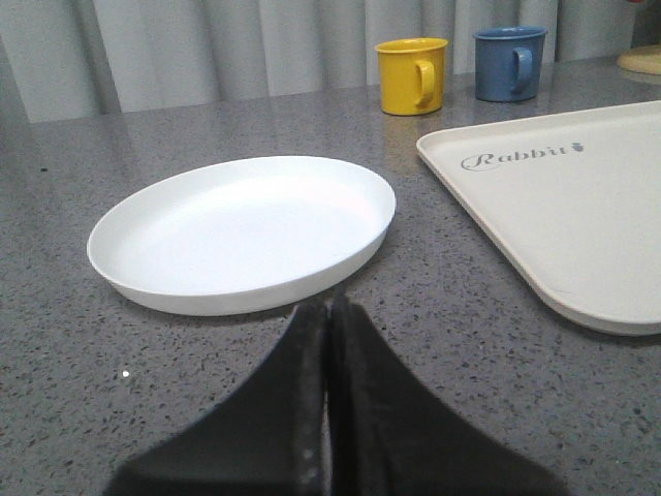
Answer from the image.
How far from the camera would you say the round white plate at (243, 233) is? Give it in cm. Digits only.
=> 33.5
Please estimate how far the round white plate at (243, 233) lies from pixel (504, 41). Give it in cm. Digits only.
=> 36.7
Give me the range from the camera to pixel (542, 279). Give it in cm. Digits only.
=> 25.2
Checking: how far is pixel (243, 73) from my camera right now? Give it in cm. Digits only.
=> 70.0
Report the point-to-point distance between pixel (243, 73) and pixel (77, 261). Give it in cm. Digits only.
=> 44.4
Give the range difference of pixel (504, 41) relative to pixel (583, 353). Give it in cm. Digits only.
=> 32.5
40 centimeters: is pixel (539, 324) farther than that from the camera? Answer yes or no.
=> no
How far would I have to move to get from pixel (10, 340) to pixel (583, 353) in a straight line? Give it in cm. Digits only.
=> 26.5
